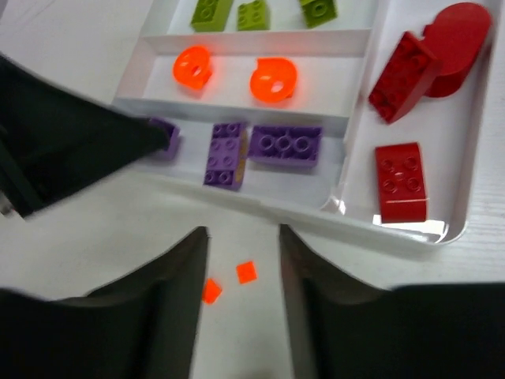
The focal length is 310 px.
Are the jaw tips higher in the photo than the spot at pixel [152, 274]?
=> Yes.
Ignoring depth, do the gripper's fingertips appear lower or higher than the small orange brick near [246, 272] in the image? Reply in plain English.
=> In the image, the gripper's fingertips appear higher than the small orange brick near [246, 272].
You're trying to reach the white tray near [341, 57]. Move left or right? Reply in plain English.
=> Going by the photo, right.
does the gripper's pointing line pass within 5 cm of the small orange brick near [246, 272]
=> no
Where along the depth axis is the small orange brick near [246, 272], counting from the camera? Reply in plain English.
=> That's 27.2 cm.
